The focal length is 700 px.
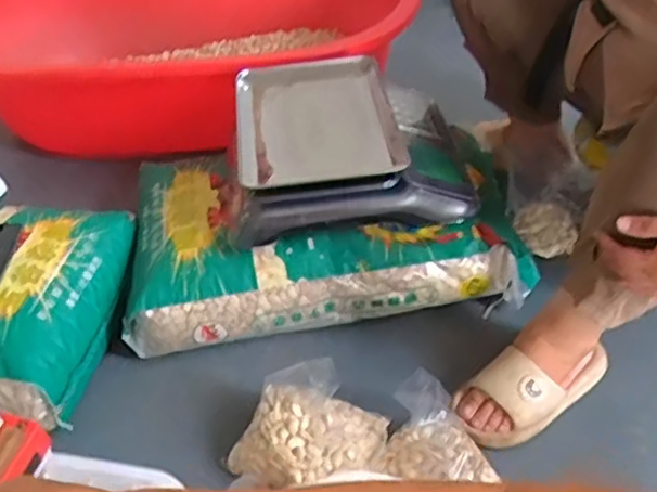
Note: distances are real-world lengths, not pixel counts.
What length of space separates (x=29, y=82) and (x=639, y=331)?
3.816ft

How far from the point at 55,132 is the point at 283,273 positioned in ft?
2.258

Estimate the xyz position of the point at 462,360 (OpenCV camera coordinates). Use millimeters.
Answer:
(200, 171, 1051)

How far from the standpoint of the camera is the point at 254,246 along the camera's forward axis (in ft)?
3.327

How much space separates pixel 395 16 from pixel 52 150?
0.770 meters

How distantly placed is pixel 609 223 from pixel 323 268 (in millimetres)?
409

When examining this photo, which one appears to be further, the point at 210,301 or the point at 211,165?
the point at 211,165

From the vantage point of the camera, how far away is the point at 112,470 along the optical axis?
1.934 feet

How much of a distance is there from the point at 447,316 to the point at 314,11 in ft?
3.073

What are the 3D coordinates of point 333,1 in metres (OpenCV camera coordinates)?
(0.011, -0.564, 1.622)

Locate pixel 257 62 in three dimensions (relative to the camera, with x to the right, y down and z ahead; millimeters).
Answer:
(-124, -320, 1224)

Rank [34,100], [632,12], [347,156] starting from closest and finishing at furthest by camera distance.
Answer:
[632,12] → [347,156] → [34,100]

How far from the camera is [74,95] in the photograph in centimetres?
135.1

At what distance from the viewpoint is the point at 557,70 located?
3.661 ft

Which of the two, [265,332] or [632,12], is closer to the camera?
[632,12]

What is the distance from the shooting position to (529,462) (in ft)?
3.091

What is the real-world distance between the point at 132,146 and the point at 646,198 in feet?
3.305

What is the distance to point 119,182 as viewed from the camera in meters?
1.459

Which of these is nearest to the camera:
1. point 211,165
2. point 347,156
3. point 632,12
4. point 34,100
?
point 632,12

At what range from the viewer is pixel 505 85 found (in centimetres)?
118.3

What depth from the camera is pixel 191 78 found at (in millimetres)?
1272

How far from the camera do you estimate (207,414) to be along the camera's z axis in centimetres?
97.1

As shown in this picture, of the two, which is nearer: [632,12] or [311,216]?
[632,12]
